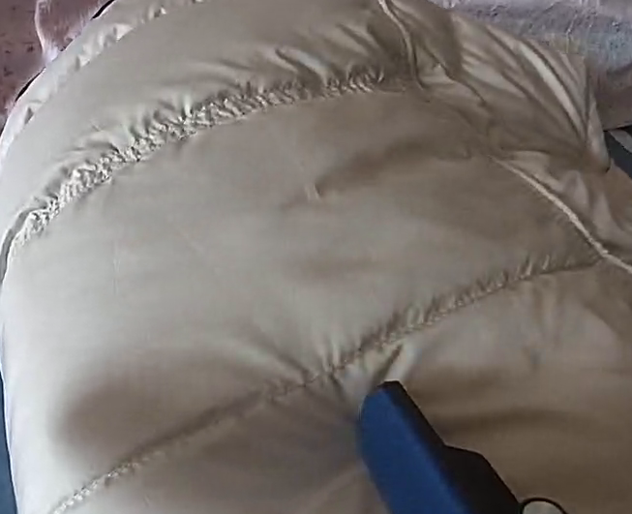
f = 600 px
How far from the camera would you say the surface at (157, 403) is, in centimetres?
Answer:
11.6
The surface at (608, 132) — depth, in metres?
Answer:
0.520
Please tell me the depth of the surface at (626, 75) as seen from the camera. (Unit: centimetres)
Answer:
46.7
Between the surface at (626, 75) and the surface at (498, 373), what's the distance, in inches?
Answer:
17.9
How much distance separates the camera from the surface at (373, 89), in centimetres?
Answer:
18.2
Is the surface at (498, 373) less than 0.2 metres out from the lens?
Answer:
Yep
